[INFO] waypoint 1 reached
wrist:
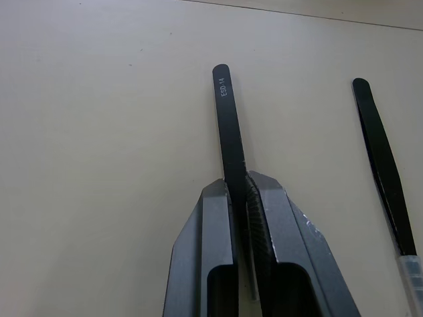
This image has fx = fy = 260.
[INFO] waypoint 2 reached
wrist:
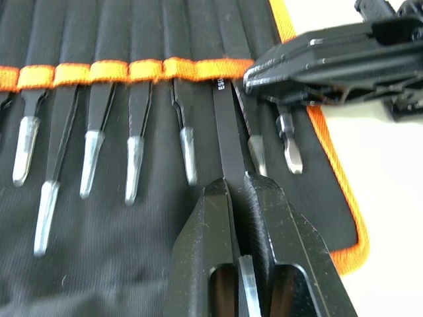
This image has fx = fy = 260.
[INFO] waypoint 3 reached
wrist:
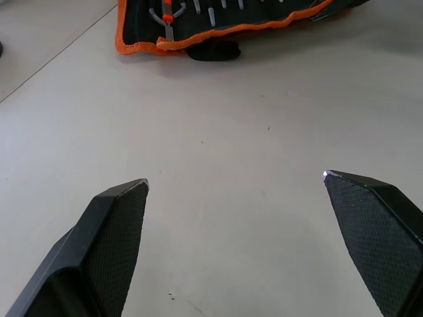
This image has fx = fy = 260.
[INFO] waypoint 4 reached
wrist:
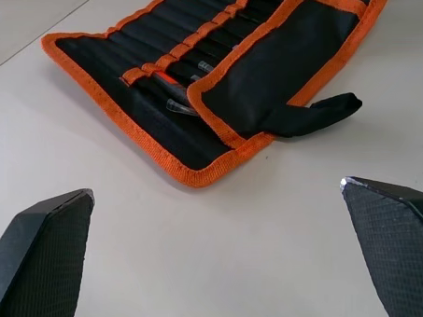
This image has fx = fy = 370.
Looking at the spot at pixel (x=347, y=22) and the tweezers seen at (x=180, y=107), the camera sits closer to the tweezers seen at (x=180, y=107).
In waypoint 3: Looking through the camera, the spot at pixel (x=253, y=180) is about 14.7 cm away.
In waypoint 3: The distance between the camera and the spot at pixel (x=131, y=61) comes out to 21.4 cm.
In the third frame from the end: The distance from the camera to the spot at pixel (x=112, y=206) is 9.6 cm.
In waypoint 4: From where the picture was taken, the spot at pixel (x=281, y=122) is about 21.5 cm away.
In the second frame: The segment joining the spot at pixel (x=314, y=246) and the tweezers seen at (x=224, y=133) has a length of 6.0 cm.
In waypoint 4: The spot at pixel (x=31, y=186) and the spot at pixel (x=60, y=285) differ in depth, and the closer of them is the spot at pixel (x=60, y=285).
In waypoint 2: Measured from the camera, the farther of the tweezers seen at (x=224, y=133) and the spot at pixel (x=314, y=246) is the tweezers seen at (x=224, y=133).
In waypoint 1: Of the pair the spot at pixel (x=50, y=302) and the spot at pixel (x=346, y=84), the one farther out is the spot at pixel (x=346, y=84).
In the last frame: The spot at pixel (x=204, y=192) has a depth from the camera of 19.6 cm.
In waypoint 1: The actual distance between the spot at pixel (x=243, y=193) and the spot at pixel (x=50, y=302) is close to 7.1 cm.
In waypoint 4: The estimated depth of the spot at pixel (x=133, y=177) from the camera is 20.2 cm.
